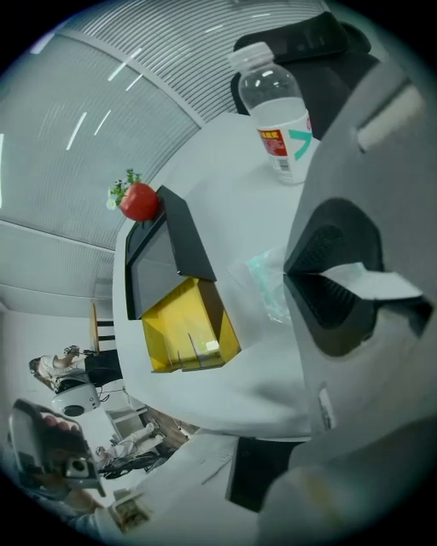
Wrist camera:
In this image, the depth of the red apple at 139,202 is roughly 201 mm.
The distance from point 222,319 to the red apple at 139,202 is 255 mm.
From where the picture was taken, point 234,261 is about 207 mm away.
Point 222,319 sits 179 mm from the camera.
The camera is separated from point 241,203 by 217 mm.
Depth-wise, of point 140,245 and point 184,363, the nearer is point 184,363.
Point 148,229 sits 246 mm from the camera.
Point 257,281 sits 179 mm from the camera.
